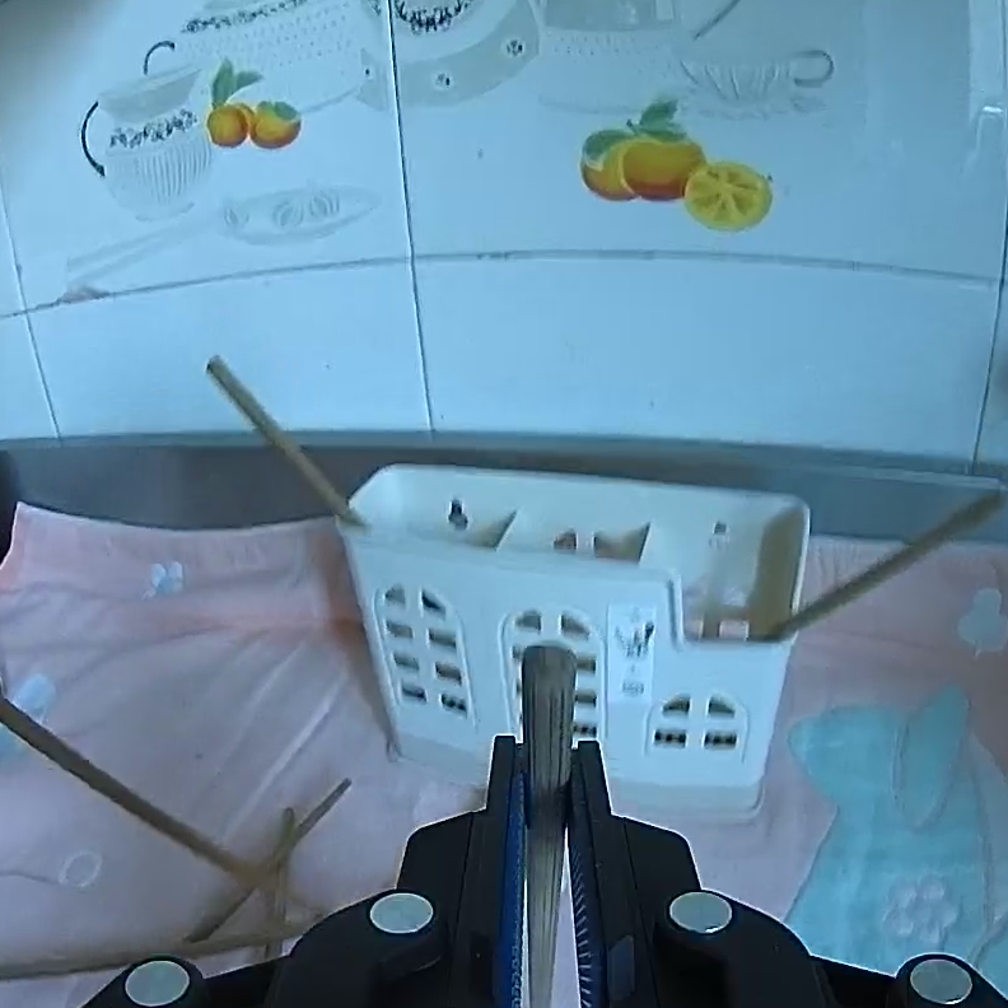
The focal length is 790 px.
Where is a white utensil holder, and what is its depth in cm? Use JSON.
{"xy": [661, 582], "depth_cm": 28.9}
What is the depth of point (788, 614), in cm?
31.6
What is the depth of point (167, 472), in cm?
51.3
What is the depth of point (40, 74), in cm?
38.1
